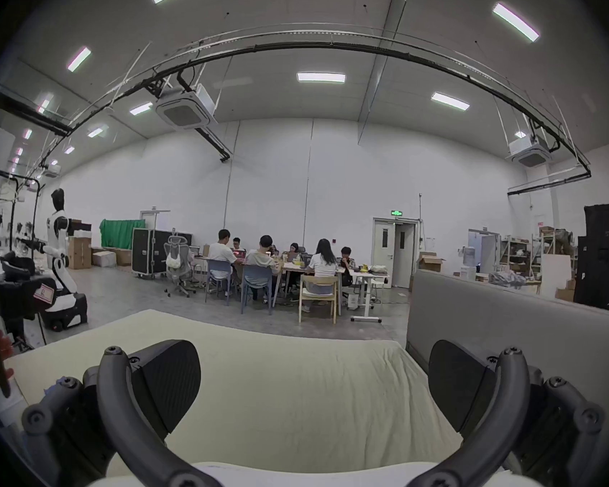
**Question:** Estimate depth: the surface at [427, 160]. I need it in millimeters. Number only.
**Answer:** 5851

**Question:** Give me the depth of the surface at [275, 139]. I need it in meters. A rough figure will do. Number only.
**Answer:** 6.20

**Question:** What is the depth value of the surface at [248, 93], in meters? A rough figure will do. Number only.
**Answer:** 4.89

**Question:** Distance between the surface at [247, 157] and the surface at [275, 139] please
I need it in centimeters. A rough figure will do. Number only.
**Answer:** 111

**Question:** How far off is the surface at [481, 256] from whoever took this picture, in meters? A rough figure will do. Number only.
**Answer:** 5.86

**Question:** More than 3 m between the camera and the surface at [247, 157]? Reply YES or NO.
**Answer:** YES.

